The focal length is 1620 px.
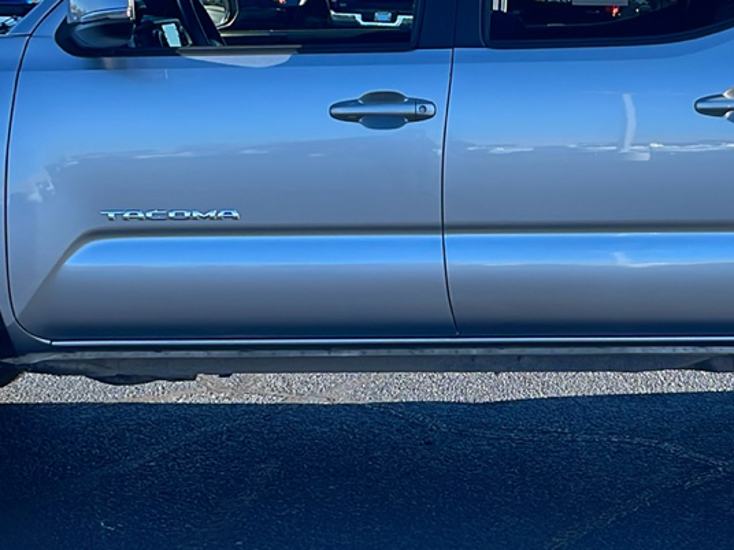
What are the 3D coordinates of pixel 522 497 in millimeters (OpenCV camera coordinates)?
(489, 695, 5095)

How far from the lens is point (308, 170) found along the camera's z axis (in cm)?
447

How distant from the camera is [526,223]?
4.47 meters

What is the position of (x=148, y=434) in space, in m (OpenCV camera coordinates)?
(-0.77, 0.56, 5.85)

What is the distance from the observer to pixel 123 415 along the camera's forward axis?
611cm

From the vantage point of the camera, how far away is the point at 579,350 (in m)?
4.60

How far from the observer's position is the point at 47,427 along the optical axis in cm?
595

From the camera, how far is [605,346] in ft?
15.1

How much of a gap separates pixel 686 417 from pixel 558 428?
0.51 m

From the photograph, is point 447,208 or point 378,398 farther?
point 378,398

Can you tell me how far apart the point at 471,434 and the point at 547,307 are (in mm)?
1368

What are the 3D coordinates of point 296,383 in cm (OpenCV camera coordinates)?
(-28, 43, 655)

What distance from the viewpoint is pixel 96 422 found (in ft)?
19.7

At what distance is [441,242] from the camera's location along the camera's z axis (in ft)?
14.8

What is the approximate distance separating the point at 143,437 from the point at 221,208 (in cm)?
156

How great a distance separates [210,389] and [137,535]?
1720 mm

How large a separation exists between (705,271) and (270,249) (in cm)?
121

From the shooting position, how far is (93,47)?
14.8 feet

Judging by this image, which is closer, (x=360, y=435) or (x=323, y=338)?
(x=323, y=338)

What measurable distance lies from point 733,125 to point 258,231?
4.40ft
